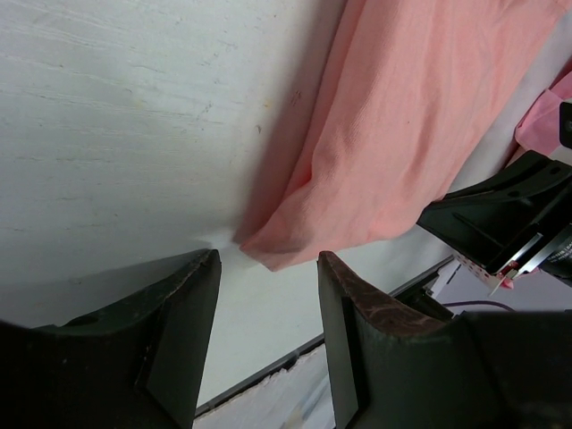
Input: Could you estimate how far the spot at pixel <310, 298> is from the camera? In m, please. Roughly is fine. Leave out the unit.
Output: 0.26
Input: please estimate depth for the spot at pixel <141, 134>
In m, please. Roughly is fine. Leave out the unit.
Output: 0.10
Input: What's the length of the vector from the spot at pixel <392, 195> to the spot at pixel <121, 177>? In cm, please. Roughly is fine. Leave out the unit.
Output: 14
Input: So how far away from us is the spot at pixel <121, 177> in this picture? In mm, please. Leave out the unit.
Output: 101
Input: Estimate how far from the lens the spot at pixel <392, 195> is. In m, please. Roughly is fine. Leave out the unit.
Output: 0.20
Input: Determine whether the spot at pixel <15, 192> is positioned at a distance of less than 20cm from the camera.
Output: Yes
